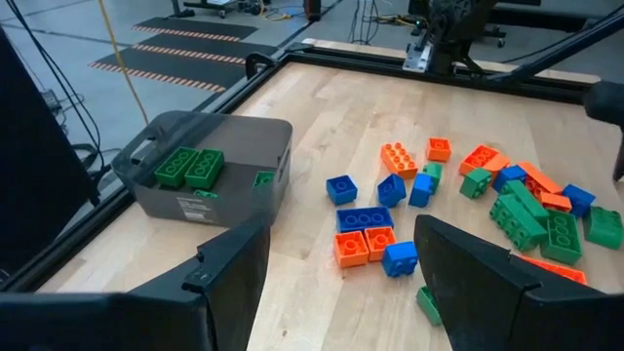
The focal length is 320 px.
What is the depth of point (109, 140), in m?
1.907
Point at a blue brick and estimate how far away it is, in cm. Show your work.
Position in the image: (400, 259)
Opposite edges: (396, 244), (402, 274)
Size in pixels = √((402 − 396)² + (274 − 244)²) = 31 px
True size ≈ 3.3 cm
Depth = focal length × true size ÷ size in pixels = 320 × 3.3 ÷ 31 = 34.1 cm
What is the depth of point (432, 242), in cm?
9.3
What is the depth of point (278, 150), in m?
0.458
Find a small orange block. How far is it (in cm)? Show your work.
Position in the image: (380, 235)
Opposite edges: (368, 245), (395, 240)
Size in pixels = √((395 − 368)² + (245 − 240)²) = 27 px
True size ≈ 3.1 cm
Depth = focal length × true size ÷ size in pixels = 320 × 3.1 ÷ 27 = 36.7 cm
